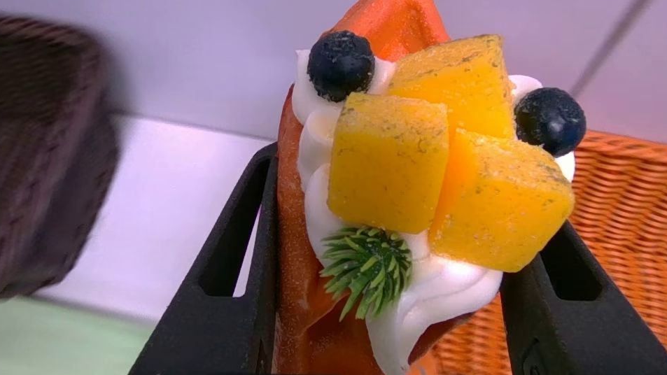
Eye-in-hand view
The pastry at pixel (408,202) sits 7.9 centimetres from the camera.
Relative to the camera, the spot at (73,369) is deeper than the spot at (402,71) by 21.5 centimetres.
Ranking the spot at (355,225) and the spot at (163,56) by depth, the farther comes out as the spot at (163,56).
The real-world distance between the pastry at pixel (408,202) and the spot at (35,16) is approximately 33.4 centimetres.
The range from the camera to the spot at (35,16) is 30.6 centimetres.
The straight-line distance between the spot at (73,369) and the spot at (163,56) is 22.0 centimetres.
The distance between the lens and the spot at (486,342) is 30.1 centimetres.
